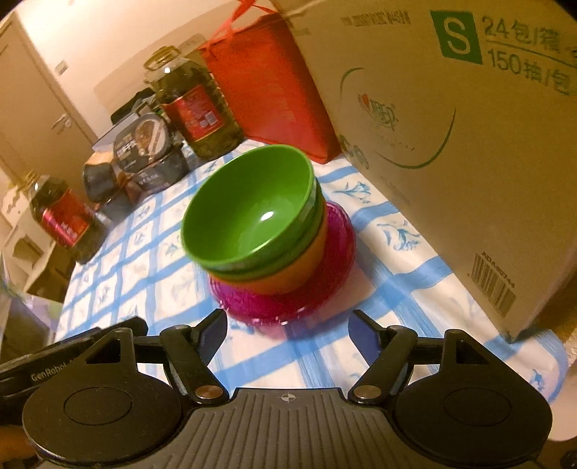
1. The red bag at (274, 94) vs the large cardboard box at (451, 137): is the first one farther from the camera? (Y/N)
Y.
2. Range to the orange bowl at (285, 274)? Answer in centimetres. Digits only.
24.6
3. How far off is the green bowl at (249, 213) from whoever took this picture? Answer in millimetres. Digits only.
321
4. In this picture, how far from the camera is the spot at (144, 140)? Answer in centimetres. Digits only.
60.7
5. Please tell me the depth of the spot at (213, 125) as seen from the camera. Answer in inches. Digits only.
24.5
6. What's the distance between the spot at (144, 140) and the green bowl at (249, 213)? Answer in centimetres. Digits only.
50.5
